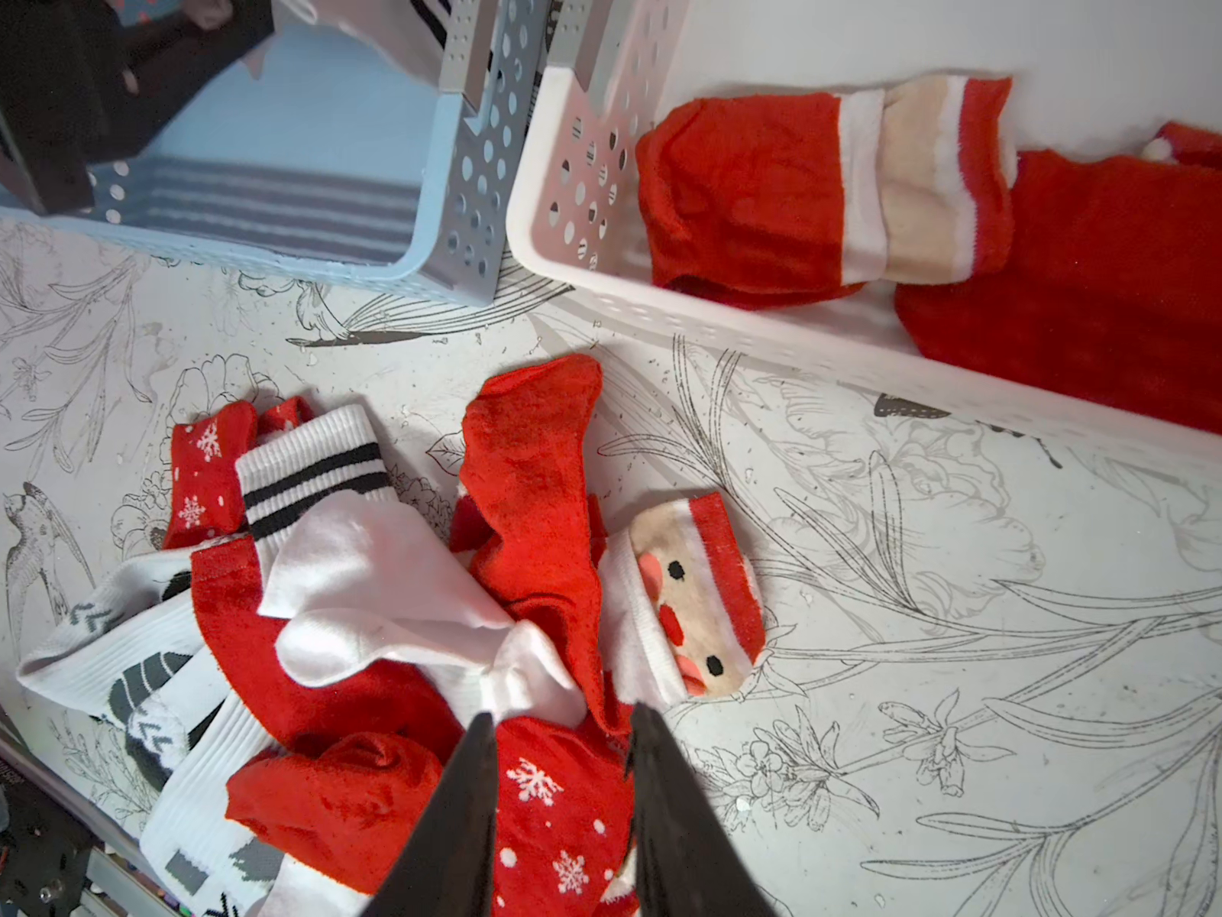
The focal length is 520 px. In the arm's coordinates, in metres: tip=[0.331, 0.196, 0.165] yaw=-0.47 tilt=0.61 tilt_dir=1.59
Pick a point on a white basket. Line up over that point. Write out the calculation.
White basket: at (1113, 65)
Spot straight below the gripper: (660, 599)
Error right in the picture ≈ 0.168 m
Error up in the picture ≈ 0.192 m
Picture right, in the arm's axes = (cos(yaw), sin(yaw)) = (cos(-0.47), sin(-0.47)) = (0.892, -0.453)
Picture up, in the arm's axes = (-sin(yaw), cos(yaw)) = (0.453, 0.892)
Move = error right × picture right + error up × picture up = 0.168 × (0.892, -0.453) + 0.192 × (0.453, 0.892) = (0.237, 0.095) m
Goal = tip + move = (0.331, 0.196) + (0.237, 0.095) = (0.568, 0.291) m
Length of the move = √(0.237² + 0.095²) = 0.255 m
Already lined up (within 0.02 m)? 0.255 ≥ 0.02, so no
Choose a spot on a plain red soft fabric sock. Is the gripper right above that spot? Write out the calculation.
Plain red soft fabric sock: at (334, 807)
Spot straight below the gripper: (660, 599)
Error right in the picture ≈ -0.123 m
Error up in the picture ≈ -0.076 m
Picture right, in the arm's axes = (cos(yaw), sin(yaw)) = (cos(-0.47), sin(-0.47)) = (0.892, -0.453)
Picture up, in the arm's axes = (-sin(yaw), cos(yaw)) = (0.453, 0.892)
Move = error right × picture right + error up × picture up = -0.123 × (0.892, -0.453) + (-0.076) × (0.453, 0.892) = (-0.144, -0.012) m
Goal = tip + move = (0.331, 0.196) + (-0.144, -0.012) = (0.187, 0.184) m
Length of the move = √((-0.144)² + (-0.012)²) = 0.144 m
Lined up (within 0.02 m)? 0.144 ≥ 0.02, so no
